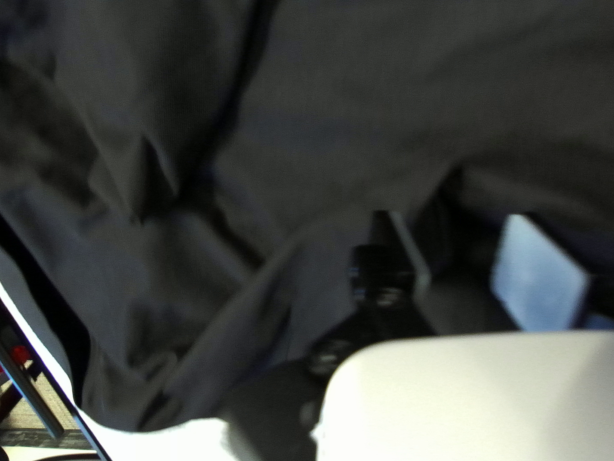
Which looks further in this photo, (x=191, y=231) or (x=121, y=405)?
(x=121, y=405)

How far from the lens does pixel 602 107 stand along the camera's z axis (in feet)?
0.617

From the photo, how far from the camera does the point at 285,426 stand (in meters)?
0.097

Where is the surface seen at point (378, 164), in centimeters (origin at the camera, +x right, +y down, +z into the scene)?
(3.3, -3.1, 21.7)

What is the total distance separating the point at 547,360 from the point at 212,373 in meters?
0.203

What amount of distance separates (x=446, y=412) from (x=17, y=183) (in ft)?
0.822

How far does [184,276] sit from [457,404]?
0.689 ft

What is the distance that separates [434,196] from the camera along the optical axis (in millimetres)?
202

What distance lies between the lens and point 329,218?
8.56 inches

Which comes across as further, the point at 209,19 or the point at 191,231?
the point at 191,231

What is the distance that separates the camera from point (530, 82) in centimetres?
18.9

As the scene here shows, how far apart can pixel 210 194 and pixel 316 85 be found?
8.1 centimetres

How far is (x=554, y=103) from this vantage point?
19.1 centimetres

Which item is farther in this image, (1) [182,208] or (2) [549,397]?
(1) [182,208]

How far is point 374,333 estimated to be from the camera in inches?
4.10

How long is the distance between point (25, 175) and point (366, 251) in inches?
7.98

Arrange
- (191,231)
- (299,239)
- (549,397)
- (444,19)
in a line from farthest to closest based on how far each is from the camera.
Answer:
(191,231) > (299,239) > (444,19) > (549,397)

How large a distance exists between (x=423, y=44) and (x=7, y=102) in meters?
0.211

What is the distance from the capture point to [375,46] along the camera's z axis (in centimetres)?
19.4

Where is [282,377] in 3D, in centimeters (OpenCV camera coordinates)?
(-0.5, 3.2, 9.7)

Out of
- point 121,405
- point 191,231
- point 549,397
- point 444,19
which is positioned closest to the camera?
point 549,397

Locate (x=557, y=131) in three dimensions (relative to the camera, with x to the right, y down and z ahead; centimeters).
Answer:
(10.1, -4.0, 19.5)

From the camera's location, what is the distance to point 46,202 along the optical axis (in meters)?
0.241
